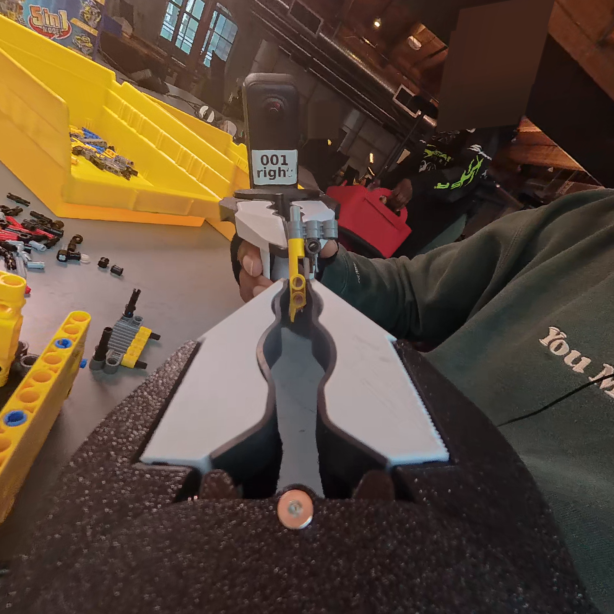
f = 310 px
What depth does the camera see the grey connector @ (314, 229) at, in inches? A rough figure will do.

6

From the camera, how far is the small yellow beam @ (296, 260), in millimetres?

143

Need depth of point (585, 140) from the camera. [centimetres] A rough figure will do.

364

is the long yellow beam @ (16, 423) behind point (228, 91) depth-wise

No.

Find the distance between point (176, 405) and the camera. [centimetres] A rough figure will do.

7

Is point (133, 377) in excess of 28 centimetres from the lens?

No.

